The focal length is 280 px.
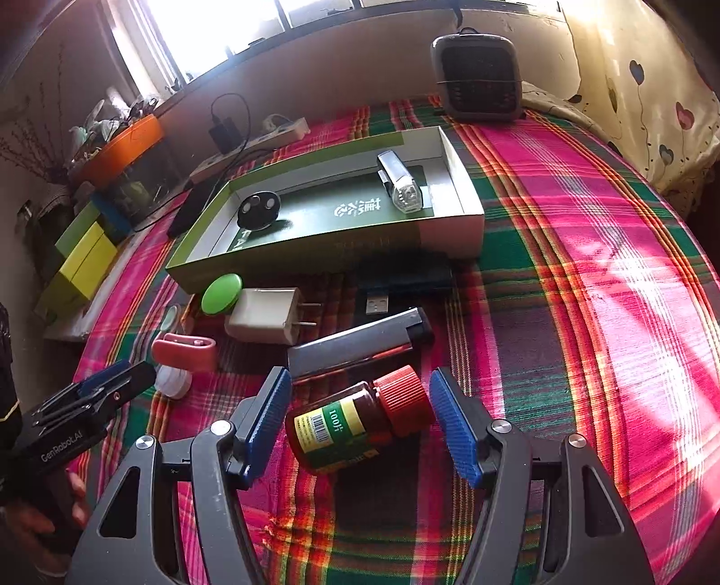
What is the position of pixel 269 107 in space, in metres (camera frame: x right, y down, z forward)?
(-0.184, -0.406, 0.453)

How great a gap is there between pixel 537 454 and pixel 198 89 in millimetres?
742

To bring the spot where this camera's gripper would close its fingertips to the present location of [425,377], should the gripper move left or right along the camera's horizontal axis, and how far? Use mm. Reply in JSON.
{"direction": "right", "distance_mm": 32}

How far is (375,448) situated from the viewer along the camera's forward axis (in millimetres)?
95

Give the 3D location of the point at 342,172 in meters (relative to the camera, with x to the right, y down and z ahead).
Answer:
(-0.016, -0.133, 0.262)

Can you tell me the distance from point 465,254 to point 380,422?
0.365 ft

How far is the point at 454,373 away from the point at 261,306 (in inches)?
4.40

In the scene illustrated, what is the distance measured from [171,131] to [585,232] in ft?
2.60

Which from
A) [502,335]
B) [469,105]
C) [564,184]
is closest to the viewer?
[502,335]

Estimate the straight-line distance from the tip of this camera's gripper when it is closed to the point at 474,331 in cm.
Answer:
6.3

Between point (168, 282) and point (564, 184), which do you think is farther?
point (168, 282)

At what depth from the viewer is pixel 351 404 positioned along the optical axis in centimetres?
9.8

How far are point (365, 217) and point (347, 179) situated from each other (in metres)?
0.07

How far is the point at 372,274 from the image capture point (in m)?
0.16

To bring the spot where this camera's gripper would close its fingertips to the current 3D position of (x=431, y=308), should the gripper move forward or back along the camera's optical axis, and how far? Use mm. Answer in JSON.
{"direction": "forward", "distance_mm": 20}

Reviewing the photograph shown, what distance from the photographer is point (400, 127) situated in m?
0.33

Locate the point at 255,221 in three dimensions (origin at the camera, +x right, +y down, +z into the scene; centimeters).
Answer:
(-9.5, -7.5, 23.6)

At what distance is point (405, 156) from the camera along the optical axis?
0.24 meters

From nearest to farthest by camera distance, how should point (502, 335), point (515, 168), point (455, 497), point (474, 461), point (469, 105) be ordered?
point (474, 461), point (455, 497), point (502, 335), point (515, 168), point (469, 105)

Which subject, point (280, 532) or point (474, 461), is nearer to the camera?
point (474, 461)

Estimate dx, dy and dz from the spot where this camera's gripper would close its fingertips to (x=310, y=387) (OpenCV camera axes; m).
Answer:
(-0.026, 0.009, 0.011)

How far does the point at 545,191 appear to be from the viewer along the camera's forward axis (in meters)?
0.18

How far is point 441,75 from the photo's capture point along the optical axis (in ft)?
0.85

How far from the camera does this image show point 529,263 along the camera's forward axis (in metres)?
0.15

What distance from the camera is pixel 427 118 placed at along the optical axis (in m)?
0.34

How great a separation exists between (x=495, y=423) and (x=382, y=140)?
25.3 centimetres

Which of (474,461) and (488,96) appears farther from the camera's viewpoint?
(488,96)
